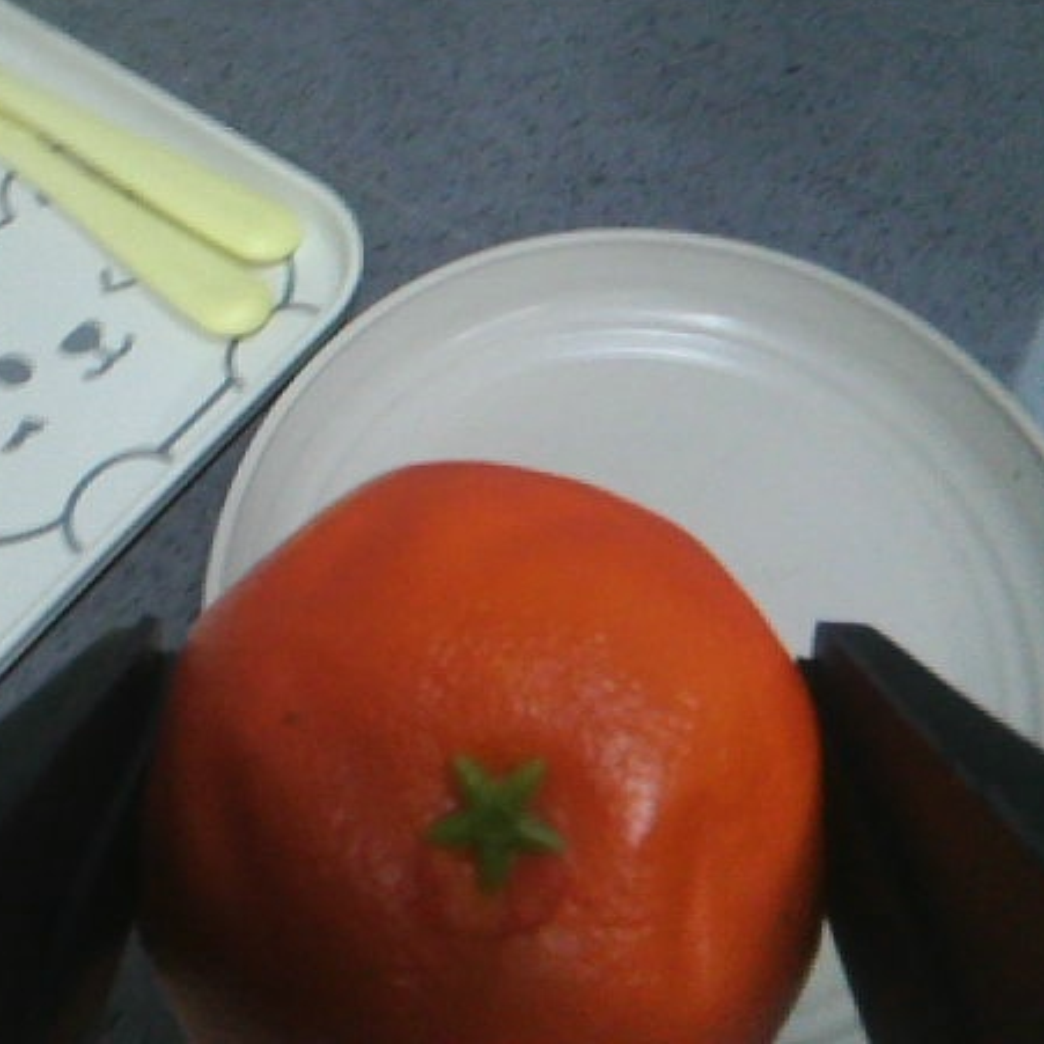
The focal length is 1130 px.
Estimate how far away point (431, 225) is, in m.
0.326
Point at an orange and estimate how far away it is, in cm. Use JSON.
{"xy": [487, 772], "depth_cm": 8.7}
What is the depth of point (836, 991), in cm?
21.7
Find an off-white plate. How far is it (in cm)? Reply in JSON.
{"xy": [711, 378], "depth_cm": 29.1}
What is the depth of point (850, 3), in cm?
39.3
